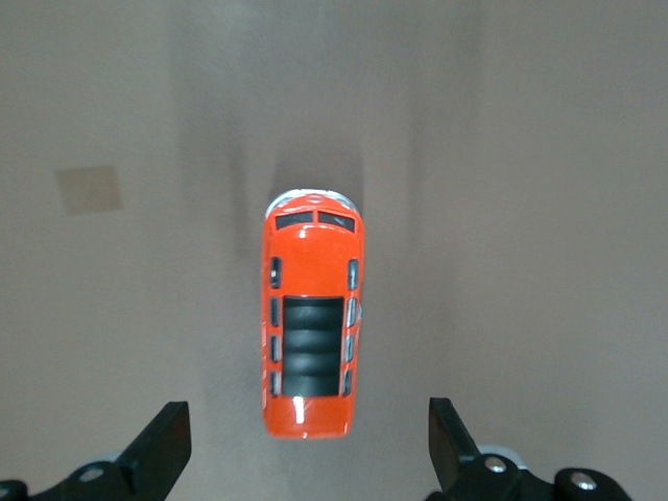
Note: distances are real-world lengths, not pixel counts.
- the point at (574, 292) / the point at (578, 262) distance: 0.8 in
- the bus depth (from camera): 7.3 in
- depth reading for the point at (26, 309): 8.6 in
